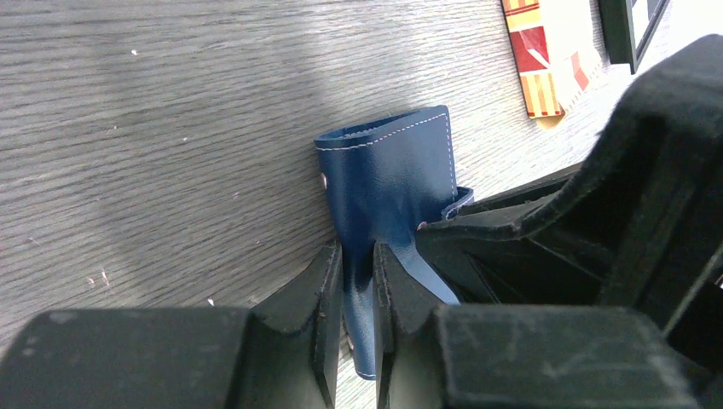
Does the point at 54,161 appear deeper in the image than the point at 248,116? no
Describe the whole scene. A dark blue stitched case lies on a grey wood-grain surface, with the black fingers of a gripper reaching towards it from the bottom. A large black object fills much of the right side. Near the top right there is a red and yellow patterned item and part of a dark frame-like object.
please estimate depth for the card holder located at 388,174
A rough figure will do. 14 cm
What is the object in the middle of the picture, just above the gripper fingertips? A dark blue stitched case or wallet
For this image, determine the depth of the point at 199,299. A rough figure will do. 12 cm
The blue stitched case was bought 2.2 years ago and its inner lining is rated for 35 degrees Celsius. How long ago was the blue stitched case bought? The blue stitched case was bought 2.2 years ago.
